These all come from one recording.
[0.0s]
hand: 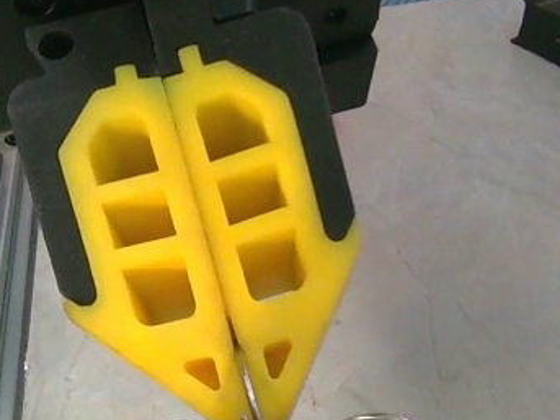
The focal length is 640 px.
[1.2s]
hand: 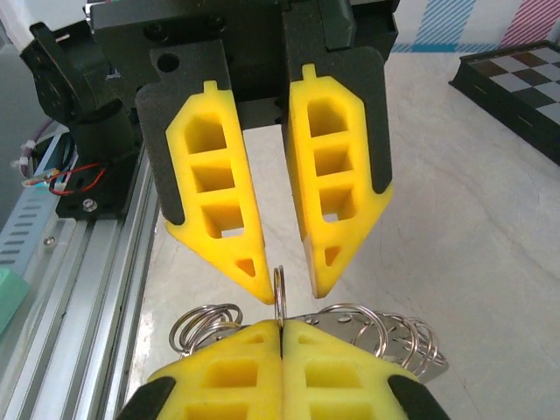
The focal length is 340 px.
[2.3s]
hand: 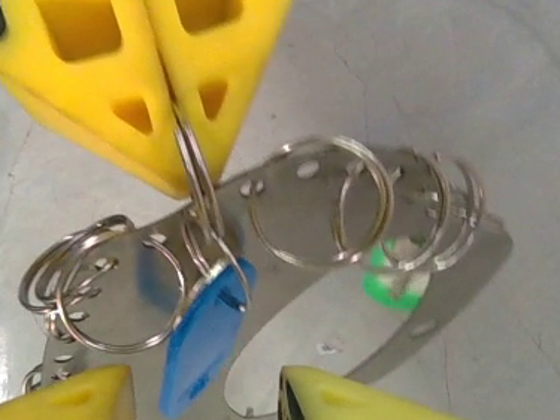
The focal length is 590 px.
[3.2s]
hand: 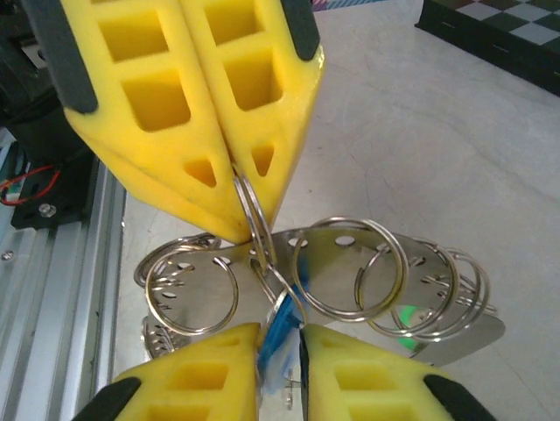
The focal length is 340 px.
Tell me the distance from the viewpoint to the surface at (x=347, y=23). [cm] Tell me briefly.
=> The camera is 53.0 cm from the surface at (x=347, y=23).
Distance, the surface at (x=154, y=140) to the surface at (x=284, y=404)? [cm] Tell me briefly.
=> They're about 20.5 cm apart.
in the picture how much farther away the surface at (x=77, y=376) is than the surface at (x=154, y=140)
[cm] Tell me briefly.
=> Just about 17.2 cm.
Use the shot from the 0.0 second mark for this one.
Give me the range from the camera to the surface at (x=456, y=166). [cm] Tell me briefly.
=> Around 46.7 cm.
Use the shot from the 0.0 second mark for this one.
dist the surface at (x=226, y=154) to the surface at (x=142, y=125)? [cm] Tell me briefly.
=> approx 1.6 cm
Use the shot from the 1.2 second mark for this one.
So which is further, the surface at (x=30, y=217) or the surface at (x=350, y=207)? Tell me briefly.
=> It's the surface at (x=30, y=217).
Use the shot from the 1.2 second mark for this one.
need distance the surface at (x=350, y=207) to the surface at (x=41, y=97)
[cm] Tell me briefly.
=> The distance is about 33.9 cm.
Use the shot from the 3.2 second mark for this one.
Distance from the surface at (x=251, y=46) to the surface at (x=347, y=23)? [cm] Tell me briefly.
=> ~54.2 cm
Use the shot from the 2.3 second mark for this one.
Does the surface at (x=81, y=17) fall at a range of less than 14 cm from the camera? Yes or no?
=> Yes.
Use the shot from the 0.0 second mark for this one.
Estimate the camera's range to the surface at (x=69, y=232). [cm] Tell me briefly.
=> It's about 10.1 cm away.
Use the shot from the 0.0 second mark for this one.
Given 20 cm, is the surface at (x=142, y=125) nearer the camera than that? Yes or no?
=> Yes.
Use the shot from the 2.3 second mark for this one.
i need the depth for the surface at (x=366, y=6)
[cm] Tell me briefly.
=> It's 39.3 cm away.
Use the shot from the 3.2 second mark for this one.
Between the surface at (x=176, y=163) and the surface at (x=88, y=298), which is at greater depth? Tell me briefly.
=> The surface at (x=88, y=298) is farther.
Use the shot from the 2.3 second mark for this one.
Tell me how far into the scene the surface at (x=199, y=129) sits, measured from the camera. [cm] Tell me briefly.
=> I'd estimate 8.8 cm.
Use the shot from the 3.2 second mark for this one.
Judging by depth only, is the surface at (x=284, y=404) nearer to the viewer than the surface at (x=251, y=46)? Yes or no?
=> No.
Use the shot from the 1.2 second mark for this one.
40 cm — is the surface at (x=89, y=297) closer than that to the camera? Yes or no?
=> Yes.
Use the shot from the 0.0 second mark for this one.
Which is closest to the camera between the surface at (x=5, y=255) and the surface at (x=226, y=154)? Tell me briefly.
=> The surface at (x=226, y=154), it seems.
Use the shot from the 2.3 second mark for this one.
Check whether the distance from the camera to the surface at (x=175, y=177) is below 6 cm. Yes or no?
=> No.
